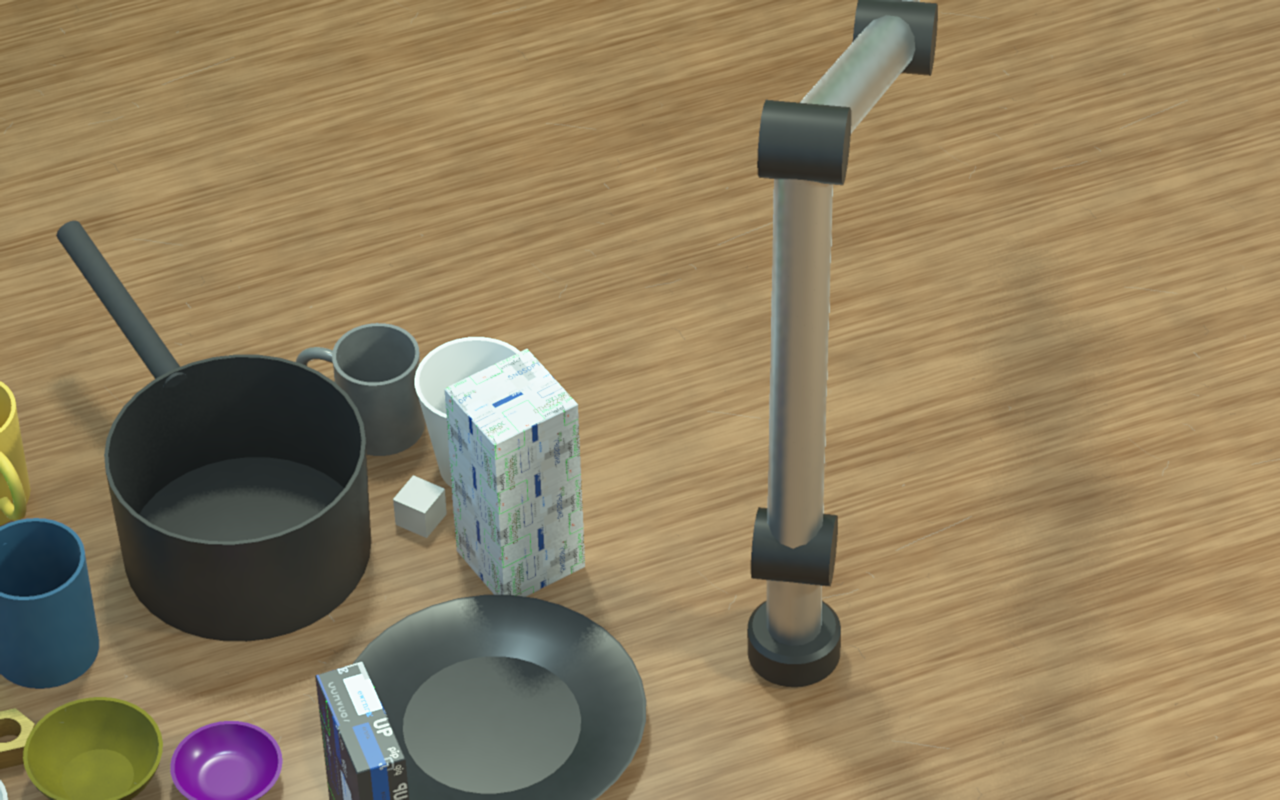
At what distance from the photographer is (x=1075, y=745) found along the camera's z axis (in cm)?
336.0

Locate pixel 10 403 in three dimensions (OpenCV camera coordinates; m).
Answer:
(-0.492, 0.003, 3.510)

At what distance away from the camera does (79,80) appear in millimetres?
3900

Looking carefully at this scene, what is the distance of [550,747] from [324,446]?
338 mm

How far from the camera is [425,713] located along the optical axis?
339.0 cm

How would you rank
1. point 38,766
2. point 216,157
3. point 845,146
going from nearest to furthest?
point 845,146
point 38,766
point 216,157

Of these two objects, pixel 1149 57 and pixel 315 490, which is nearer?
pixel 315 490

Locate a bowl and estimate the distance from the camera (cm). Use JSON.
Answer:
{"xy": [93, 750], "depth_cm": 337.2}

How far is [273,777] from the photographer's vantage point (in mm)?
3334

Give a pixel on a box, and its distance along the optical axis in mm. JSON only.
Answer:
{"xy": [516, 476], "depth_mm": 3374}

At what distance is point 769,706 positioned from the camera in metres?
3.393

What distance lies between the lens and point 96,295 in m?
3.716

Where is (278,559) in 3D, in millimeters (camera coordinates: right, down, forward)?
(-273, 120, 3388)

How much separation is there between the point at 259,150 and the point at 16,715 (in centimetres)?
65.8

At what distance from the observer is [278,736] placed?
11.099ft

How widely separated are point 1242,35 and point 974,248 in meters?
0.359

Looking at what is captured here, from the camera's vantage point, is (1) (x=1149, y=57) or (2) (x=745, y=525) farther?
(1) (x=1149, y=57)

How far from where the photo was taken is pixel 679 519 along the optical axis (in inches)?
138.88

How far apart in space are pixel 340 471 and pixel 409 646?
0.614 ft
